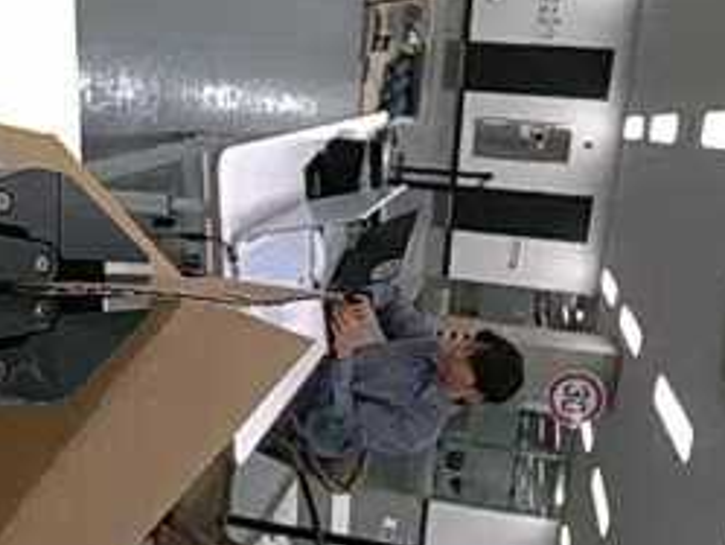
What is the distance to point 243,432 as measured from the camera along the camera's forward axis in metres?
1.230

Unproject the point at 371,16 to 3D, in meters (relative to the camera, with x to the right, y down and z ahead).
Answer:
(0.069, -1.769, 4.379)

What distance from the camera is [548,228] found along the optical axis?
32.634 ft

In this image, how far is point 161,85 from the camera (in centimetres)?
222.5

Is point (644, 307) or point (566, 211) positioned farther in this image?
point (566, 211)

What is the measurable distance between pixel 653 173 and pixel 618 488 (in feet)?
11.618

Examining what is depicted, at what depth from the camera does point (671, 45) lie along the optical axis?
261.58 inches

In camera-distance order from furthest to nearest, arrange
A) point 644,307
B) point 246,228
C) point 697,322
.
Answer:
point 644,307 → point 697,322 → point 246,228

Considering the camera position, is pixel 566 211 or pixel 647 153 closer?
pixel 647 153

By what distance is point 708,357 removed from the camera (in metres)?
4.456

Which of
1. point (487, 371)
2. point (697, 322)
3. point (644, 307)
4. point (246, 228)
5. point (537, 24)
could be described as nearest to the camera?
point (246, 228)

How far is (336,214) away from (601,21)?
29.871 ft

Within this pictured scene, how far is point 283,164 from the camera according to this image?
1.315 metres

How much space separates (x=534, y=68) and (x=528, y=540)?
779.5cm

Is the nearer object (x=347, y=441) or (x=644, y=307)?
(x=347, y=441)

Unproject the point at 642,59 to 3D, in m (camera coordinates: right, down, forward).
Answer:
(3.712, -2.823, 8.153)

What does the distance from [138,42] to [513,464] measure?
34.024 feet

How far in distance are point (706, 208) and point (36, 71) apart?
17.682 ft

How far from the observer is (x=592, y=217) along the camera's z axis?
967.6 centimetres

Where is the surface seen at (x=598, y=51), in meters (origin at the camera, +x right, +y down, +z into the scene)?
(3.417, -3.203, 8.939)

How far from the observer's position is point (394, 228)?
5.447 feet

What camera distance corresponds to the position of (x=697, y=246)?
16.567ft

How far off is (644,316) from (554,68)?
14.515ft
